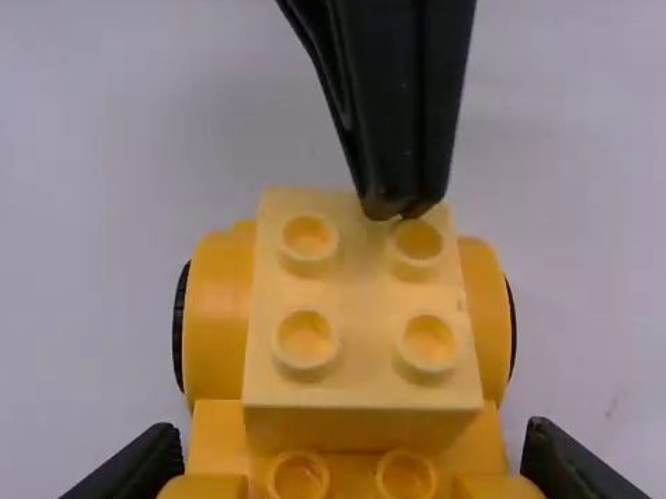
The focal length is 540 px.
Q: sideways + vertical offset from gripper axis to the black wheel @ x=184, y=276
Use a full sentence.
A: Before approaching the black wheel @ x=184, y=276, the arm must first move 3.0 centimetres left and 2.7 centimetres up.
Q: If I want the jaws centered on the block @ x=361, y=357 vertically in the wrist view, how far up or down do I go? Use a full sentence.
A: In the tool frame, the up-or-down offset from the tool line to the block @ x=361, y=357 is 2.8 centimetres up.
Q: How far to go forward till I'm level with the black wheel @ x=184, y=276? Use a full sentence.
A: The gripper's remaining advance to be level with the black wheel @ x=184, y=276 is 1.5 centimetres.
